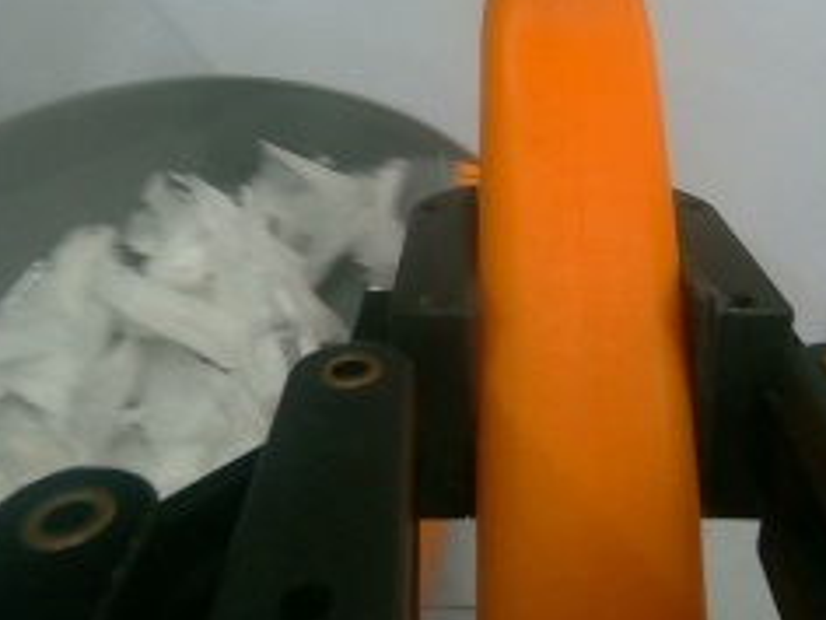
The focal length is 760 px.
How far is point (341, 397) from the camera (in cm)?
6.8
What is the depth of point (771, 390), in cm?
7.6
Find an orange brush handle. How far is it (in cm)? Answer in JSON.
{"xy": [589, 509], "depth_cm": 7.3}
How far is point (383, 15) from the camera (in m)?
0.280
